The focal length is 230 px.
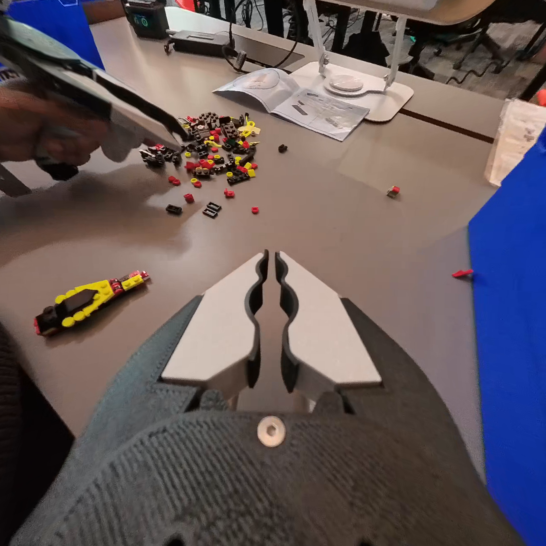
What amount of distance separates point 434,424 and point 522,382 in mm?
148

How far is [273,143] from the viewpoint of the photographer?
340 mm

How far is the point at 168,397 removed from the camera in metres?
0.060

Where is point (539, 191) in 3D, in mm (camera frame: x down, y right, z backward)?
(-60, 198, -170)

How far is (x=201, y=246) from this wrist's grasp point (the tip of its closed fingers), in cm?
11.5

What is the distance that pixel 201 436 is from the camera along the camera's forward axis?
0.160ft

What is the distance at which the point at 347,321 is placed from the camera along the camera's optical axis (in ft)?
0.273

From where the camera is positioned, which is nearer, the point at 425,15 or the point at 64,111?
the point at 64,111

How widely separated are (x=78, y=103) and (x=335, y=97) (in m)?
0.392

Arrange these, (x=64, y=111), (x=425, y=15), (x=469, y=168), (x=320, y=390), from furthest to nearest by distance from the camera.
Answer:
(x=469, y=168) → (x=425, y=15) → (x=64, y=111) → (x=320, y=390)

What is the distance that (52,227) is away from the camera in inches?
9.72

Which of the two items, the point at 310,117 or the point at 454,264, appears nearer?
the point at 454,264

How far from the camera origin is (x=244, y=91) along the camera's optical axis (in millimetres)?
382

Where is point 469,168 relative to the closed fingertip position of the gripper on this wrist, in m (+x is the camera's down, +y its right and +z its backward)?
(-0.132, 0.275, -0.168)

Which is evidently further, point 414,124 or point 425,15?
point 414,124

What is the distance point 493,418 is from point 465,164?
330 millimetres

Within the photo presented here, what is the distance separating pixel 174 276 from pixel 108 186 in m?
0.166

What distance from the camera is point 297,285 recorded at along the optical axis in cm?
10.1

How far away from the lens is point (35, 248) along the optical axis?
0.232m

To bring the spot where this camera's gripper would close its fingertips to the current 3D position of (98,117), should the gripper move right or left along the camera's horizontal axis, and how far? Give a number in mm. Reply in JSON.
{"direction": "left", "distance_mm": 169}

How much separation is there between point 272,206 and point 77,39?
448 millimetres

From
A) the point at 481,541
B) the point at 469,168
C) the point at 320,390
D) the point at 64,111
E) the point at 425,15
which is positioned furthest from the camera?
the point at 469,168

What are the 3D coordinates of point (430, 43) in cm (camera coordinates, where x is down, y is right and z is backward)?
(-257.3, 176.0, -256.7)

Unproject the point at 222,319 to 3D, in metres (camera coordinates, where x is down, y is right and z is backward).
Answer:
(0.017, -0.018, -0.084)

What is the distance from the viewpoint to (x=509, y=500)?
0.129m

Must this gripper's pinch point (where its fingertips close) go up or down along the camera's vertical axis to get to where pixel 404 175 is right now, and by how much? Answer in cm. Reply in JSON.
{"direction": "up", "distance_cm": 11.8}

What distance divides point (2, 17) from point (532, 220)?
45.9 centimetres
